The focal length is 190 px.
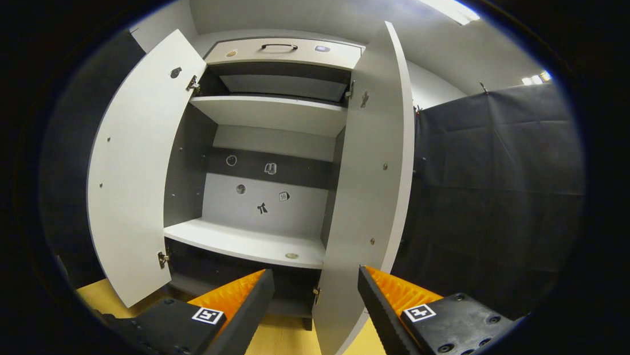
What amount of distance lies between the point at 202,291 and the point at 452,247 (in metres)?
1.124

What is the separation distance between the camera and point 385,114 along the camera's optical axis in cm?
21.8

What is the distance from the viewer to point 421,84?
1336 millimetres

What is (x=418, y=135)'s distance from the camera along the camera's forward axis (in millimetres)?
1062

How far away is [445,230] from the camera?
0.753 metres

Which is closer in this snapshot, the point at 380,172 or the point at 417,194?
the point at 380,172

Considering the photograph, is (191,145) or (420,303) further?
(191,145)

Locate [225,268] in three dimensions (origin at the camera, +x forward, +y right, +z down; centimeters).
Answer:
(59.0, -36.3, 40.9)

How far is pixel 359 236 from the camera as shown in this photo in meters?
0.240

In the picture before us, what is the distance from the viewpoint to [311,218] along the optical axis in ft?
2.199

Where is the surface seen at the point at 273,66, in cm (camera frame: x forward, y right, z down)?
(44.5, -12.1, -38.0)

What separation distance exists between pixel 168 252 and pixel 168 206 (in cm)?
16.3

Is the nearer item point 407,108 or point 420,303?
point 420,303

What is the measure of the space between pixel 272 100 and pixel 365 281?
0.470 meters

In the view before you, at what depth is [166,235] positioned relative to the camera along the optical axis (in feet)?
1.186

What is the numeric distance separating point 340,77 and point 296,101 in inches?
7.25

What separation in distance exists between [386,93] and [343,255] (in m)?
0.299

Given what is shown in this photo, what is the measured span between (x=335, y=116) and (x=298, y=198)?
0.359 meters

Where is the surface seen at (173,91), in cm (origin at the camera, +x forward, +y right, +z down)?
(31.0, -35.3, -25.6)

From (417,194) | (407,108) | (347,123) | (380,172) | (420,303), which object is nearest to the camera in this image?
(420,303)

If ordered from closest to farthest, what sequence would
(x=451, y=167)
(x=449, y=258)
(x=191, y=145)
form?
(x=191, y=145) < (x=449, y=258) < (x=451, y=167)

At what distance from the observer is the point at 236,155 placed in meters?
0.649

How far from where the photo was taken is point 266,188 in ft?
2.161
